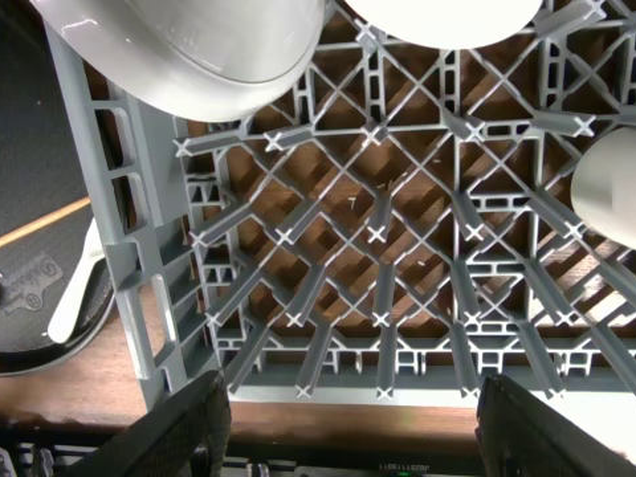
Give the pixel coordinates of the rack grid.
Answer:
(384,266)

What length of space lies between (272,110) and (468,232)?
150mm

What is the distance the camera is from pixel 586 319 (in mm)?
291

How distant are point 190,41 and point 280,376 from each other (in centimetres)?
26.0

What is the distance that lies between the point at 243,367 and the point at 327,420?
130mm

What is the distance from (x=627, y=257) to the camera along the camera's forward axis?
0.27 metres

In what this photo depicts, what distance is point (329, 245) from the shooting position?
12.70 inches

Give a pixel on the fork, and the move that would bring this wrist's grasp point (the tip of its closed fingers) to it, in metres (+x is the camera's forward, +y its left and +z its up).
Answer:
[73,292], offset (0.288, 0.214, -0.011)

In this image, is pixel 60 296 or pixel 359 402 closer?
pixel 359 402

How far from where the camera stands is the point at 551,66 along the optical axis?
245mm

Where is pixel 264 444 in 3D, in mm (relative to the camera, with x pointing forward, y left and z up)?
(401, 48, -190)

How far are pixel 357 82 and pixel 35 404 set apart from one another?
0.43 metres

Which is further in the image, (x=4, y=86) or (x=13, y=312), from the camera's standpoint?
(x=13, y=312)

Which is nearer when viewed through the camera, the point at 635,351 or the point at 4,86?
the point at 635,351

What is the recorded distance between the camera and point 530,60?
0.25 m

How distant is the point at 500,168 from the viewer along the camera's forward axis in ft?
0.89

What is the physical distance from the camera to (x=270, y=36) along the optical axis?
7.87 inches

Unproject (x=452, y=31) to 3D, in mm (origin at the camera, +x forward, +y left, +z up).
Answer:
(182, -59, 90)

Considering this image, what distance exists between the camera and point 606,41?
236 millimetres
